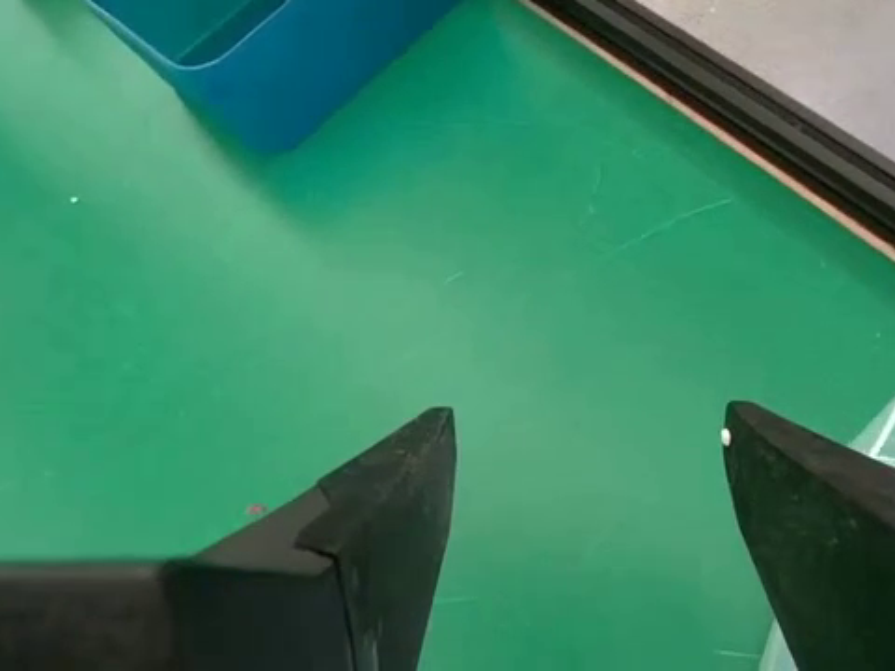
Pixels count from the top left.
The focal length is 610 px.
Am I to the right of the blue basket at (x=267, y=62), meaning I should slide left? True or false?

true

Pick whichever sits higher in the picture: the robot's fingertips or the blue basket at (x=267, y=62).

the blue basket at (x=267, y=62)

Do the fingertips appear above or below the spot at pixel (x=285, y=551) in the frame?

above

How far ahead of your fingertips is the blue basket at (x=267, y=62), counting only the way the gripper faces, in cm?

20.3

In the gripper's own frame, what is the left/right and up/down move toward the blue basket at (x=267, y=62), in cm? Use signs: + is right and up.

-12.6, 7.4

